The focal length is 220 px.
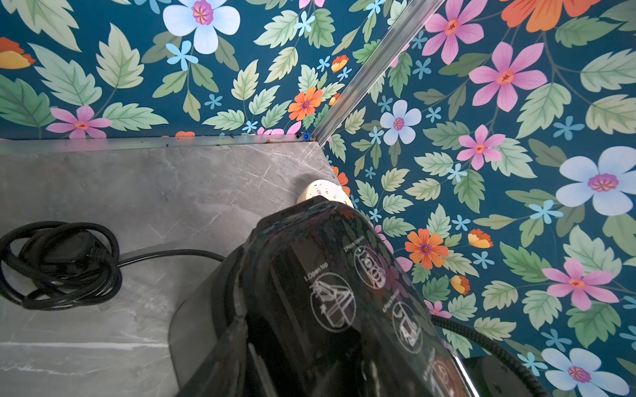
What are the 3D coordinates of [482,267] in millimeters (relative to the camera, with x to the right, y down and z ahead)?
(343, 124, 435)

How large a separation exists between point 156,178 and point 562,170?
1.966 ft

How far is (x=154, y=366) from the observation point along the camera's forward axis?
0.229 metres

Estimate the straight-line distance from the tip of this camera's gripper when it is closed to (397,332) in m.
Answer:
0.042

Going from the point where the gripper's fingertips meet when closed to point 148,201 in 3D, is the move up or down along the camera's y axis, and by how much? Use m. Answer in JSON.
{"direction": "up", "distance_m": 0.048}

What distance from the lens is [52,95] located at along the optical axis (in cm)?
25.6

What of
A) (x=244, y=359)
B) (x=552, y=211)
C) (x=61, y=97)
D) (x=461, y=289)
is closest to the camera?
(x=244, y=359)

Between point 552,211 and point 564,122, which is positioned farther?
point 552,211

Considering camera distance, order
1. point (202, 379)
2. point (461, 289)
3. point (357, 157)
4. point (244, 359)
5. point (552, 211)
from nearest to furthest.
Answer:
1. point (202, 379)
2. point (244, 359)
3. point (552, 211)
4. point (461, 289)
5. point (357, 157)

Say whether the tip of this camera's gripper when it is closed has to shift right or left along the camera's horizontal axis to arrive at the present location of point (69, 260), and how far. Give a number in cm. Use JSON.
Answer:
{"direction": "left", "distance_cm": 22.0}

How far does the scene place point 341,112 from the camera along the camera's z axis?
1.849 ft

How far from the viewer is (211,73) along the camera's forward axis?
33.2 cm

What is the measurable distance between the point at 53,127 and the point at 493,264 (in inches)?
28.20

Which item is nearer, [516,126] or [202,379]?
[202,379]

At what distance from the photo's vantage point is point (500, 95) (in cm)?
36.2

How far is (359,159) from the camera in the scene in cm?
57.5

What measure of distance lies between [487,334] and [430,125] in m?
0.414

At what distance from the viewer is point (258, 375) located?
0.276 feet

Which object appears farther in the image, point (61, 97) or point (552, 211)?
point (552, 211)

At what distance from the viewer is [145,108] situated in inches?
12.73

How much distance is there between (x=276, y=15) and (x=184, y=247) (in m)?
0.321

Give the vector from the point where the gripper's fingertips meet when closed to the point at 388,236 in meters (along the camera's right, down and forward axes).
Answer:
(0.204, 0.036, 0.467)

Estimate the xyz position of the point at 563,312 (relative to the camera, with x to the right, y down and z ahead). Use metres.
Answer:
(0.425, 0.175, 0.368)

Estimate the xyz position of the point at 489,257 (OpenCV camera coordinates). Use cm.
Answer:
(34.7, 10.3, 42.4)

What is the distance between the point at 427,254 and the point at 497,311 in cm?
14.9

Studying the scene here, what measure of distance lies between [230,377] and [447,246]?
51.6 centimetres

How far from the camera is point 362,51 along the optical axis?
17.55 inches
